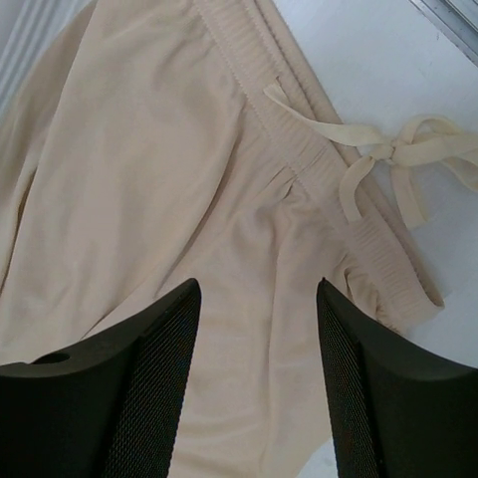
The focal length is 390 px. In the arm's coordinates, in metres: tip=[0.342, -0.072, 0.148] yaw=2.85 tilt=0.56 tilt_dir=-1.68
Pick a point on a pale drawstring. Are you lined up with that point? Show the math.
Pale drawstring: at (462, 151)
Where the gripper would land: (286, 204)
Gap right in the picture ≈ 0.116 m
Gap up in the picture ≈ 0.040 m
Picture right, in the arm's axes = (cos(yaw), sin(yaw)) = (cos(2.85), sin(2.85)) = (-0.958, 0.287)
Picture up, in the arm's axes = (-sin(yaw), cos(yaw)) = (-0.287, -0.958)
Move = gap right × picture right + gap up × picture up = 0.116 × (-0.958, 0.287) + 0.040 × (-0.287, -0.958) = (-0.123, -0.005) m
Goal = tip + move = (0.342, -0.072) + (-0.123, -0.005) = (0.219, -0.077) m
Distance to move = √((-0.123)² + (-0.005)²) = 0.123 m
Lined up (within 0.02 m)? 0.123 ≥ 0.02, so no
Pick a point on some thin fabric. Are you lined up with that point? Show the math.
Thin fabric: at (143, 169)
Where the gripper would land: (286, 204)
Gap right in the picture ≈ -0.103 m
Gap up in the picture ≈ 0.023 m
Picture right, in the arm's axes = (cos(yaw), sin(yaw)) = (cos(2.85), sin(2.85)) = (-0.958, 0.287)
Picture up, in the arm's axes = (-sin(yaw), cos(yaw)) = (-0.287, -0.958)
Move = gap right × picture right + gap up × picture up = -0.103 × (-0.958, 0.287) + 0.023 × (-0.287, -0.958) = (0.092, -0.052) m
Goal = tip + move = (0.342, -0.072) + (0.092, -0.052) = (0.434, -0.124) m
Distance to move = √(0.092² + (-0.052)²) = 0.106 m
Lined up (within 0.02 m)? 0.106 ≥ 0.02, so no
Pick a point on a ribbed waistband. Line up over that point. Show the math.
Ribbed waistband: at (254, 39)
Where the gripper would land: (286, 204)
Gap right in the picture ≈ -0.022 m
Gap up in the picture ≈ 0.107 m
Picture right, in the arm's axes = (cos(yaw), sin(yaw)) = (cos(2.85), sin(2.85)) = (-0.958, 0.287)
Picture up, in the arm's axes = (-sin(yaw), cos(yaw)) = (-0.287, -0.958)
Move = gap right × picture right + gap up × picture up = -0.022 × (-0.958, 0.287) + 0.107 × (-0.287, -0.958) = (-0.010, -0.109) m
Goal = tip + move = (0.342, -0.072) + (-0.010, -0.109) = (0.332, -0.181) m
Distance to move = √((-0.010)² + (-0.109)²) = 0.109 m
Lined up to begin with (within 0.02 m)? 0.109 ≥ 0.02, so no
